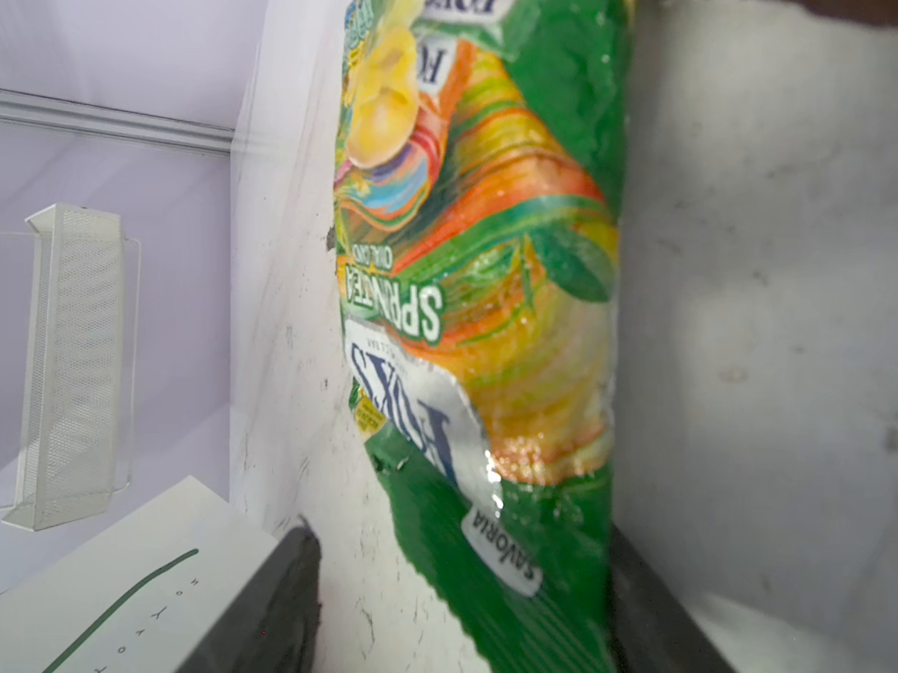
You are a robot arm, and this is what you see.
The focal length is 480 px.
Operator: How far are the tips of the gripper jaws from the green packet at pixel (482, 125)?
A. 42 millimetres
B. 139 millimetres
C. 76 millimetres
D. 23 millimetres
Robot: C
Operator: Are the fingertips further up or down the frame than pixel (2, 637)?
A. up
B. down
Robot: A
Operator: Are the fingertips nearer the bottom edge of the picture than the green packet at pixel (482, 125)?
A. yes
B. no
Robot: A
